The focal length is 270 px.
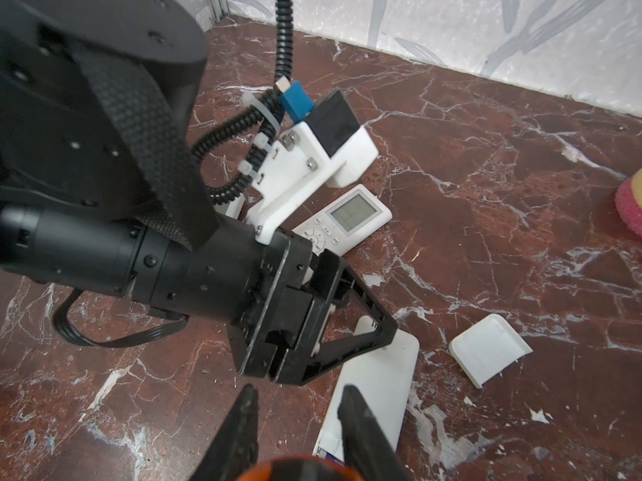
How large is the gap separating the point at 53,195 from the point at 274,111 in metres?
0.109

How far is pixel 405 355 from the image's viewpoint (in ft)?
0.758

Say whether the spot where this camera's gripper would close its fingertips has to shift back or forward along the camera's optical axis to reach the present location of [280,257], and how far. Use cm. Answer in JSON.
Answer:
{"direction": "forward", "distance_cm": 2.9}

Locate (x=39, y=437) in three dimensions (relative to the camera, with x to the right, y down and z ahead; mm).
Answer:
(-246, 162, 213)

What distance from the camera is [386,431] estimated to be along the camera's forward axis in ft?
0.674

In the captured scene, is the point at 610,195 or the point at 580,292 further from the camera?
the point at 610,195

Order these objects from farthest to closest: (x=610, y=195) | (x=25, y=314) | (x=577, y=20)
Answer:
(x=577, y=20) > (x=610, y=195) > (x=25, y=314)

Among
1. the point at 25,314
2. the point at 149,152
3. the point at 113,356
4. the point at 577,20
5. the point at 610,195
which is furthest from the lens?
the point at 577,20

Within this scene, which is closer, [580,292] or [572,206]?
[580,292]

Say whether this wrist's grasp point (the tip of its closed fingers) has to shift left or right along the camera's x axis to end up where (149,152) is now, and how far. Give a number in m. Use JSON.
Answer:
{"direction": "left", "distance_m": 0.033}

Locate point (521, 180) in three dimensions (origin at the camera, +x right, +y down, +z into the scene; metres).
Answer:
(0.232, -0.065, 0.342)

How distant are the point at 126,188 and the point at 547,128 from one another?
0.478 meters

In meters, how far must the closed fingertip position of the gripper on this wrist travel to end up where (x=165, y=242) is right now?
0.083

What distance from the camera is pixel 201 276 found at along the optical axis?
126 millimetres

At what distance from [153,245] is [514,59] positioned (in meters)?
0.556

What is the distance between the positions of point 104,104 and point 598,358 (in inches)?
14.08

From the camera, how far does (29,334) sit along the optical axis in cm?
25.6

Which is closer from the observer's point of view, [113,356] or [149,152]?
[149,152]

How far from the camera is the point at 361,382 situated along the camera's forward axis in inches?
8.71

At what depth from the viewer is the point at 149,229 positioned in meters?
0.114

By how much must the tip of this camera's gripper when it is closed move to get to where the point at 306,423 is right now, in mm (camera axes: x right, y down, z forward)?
(-3, 90, 128)

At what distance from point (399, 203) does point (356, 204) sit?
0.183 ft

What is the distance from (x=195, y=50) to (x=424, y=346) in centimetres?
25.8

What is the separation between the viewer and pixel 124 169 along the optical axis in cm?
7.9

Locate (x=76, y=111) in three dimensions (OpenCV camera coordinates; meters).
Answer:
(-0.062, -0.031, 0.063)

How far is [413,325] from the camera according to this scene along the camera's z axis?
261 mm

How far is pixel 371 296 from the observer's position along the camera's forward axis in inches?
6.42
